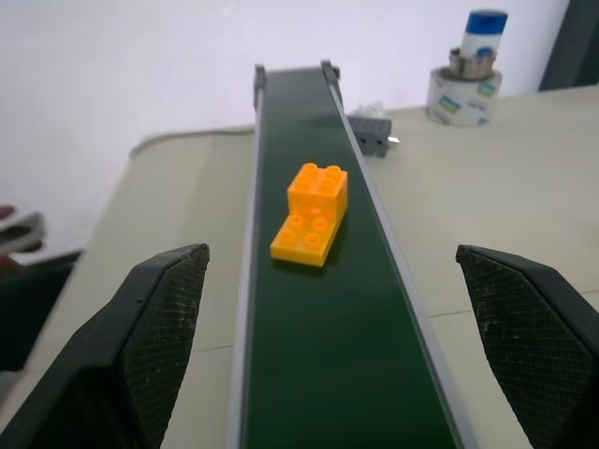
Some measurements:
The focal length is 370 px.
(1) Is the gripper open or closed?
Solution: It is open.
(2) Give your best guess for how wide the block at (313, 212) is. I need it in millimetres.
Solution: About 31mm.
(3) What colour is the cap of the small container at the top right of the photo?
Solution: The cap is blue.
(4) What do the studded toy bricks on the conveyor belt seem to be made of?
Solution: They seem to be made of plastic.
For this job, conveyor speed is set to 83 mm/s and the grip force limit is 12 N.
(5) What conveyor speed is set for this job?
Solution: 83 mm/s
